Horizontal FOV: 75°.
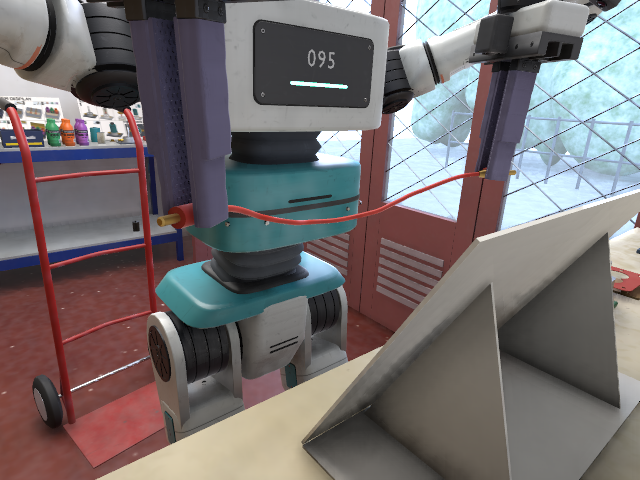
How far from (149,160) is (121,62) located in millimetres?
3086

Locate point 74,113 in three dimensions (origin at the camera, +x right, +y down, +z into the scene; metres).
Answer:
(-1.710, -0.881, 2.930)

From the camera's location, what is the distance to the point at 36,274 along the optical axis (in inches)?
110.69

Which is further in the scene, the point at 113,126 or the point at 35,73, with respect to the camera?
the point at 113,126

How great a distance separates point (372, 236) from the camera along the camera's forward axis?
2299 mm

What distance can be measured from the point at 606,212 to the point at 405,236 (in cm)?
173.4

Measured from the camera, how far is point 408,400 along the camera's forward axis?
41.3 cm

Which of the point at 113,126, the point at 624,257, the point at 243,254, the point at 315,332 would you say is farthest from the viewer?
the point at 113,126

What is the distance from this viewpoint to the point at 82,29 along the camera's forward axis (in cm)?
41.9

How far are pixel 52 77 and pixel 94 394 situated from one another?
166.6 centimetres

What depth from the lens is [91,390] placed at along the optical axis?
5.761ft

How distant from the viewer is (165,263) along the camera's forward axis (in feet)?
10.14

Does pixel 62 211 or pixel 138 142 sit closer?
pixel 138 142

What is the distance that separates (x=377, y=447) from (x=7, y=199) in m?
3.26

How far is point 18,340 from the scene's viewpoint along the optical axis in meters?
2.08

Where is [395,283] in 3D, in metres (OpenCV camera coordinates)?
(0.399, 0.230, 2.224)

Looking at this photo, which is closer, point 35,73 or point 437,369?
point 437,369

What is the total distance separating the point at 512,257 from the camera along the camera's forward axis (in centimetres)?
31.0

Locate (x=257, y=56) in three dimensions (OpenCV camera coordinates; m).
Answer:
(-0.075, -0.220, 0.503)

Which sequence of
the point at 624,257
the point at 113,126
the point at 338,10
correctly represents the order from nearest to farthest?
the point at 338,10
the point at 624,257
the point at 113,126

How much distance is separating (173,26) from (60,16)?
0.787 feet

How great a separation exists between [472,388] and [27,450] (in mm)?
1694

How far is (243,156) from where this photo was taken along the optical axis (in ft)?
2.08
